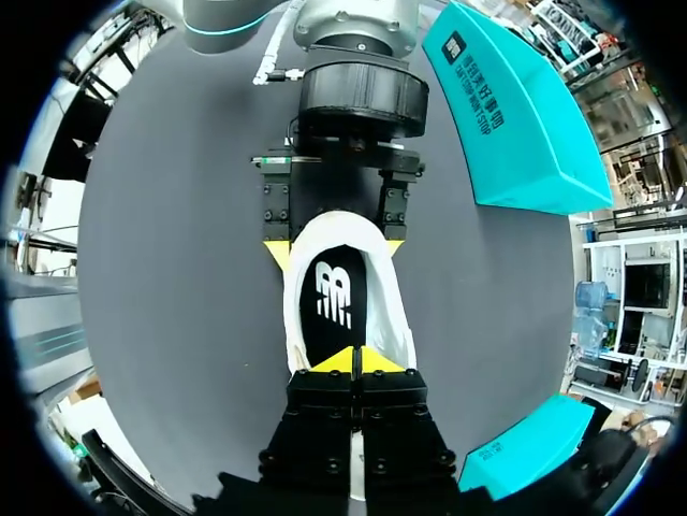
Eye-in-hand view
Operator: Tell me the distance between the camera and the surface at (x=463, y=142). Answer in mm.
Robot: Approximately 267 millimeters.
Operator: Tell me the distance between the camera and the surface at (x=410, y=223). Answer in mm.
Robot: Approximately 250 millimeters.
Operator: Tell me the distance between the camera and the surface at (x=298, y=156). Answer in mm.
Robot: Approximately 146 millimeters.
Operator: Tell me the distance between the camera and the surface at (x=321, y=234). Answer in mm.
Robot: Approximately 128 millimeters.
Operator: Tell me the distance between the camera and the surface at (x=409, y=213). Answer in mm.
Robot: Approximately 250 millimeters.
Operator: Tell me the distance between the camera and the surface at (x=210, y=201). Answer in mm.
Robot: Approximately 205 millimeters.
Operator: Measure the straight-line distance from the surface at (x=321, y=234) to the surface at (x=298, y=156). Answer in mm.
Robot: Approximately 67 millimeters.
